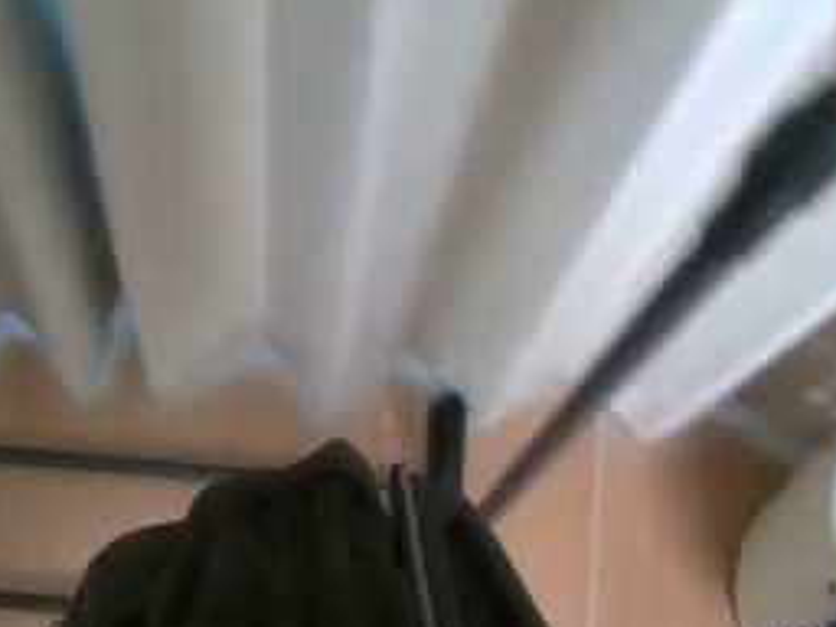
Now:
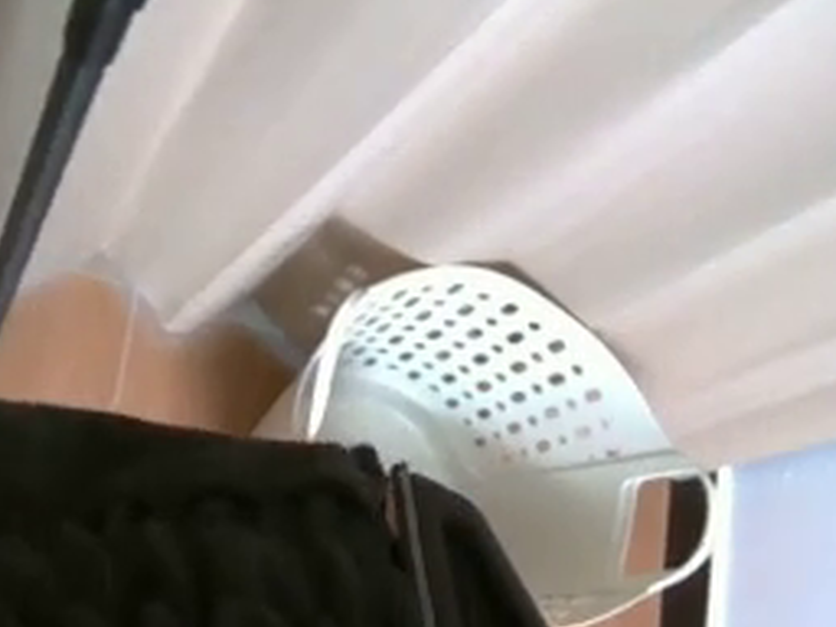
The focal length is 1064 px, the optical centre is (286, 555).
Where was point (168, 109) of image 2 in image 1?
[660, 228]
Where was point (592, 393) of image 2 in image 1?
out of view
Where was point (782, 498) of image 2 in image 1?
out of view
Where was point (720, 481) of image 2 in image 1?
out of view
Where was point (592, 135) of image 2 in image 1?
out of view
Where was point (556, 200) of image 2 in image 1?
out of view
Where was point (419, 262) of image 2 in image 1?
out of view
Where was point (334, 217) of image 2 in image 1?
out of view
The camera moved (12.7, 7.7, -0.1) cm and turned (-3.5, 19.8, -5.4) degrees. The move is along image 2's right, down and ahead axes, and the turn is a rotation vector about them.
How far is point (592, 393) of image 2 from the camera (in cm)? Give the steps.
Match in image 1: out of view, so can't triangulate
Depth: about 114.1 cm
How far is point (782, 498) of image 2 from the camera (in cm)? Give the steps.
Match in image 1: out of view, so can't triangulate
Depth: about 132.7 cm
